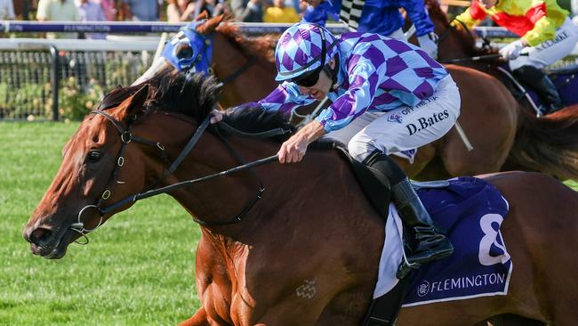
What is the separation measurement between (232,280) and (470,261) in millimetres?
1130

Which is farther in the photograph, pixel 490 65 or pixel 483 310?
pixel 490 65

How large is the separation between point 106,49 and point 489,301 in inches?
711

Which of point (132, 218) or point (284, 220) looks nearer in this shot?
point (284, 220)

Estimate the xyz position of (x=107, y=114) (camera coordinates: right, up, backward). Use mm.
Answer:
(-703, 187, -8383)

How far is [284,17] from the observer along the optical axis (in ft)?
99.8

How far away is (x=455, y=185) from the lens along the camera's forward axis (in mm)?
9570

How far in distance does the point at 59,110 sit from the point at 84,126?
1987 centimetres

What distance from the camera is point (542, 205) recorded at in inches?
371

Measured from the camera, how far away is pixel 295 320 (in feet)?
28.1

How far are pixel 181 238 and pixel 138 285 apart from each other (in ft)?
9.95

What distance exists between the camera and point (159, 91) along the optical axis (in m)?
8.73

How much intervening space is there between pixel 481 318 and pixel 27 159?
1442 cm

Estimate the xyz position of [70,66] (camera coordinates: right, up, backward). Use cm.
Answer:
(-278, 123, -2764)

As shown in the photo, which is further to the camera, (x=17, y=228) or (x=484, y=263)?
(x=17, y=228)

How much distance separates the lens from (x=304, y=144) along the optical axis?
28.1 feet

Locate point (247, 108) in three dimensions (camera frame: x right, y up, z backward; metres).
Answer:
(-0.18, 0.23, -9.19)

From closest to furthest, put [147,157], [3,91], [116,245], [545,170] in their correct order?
[147,157]
[545,170]
[116,245]
[3,91]

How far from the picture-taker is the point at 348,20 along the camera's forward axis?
52.7 feet

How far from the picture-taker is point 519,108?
50.5 feet

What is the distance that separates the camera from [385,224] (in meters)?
8.95

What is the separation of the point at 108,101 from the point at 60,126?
1878 cm

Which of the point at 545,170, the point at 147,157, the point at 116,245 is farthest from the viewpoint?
the point at 116,245
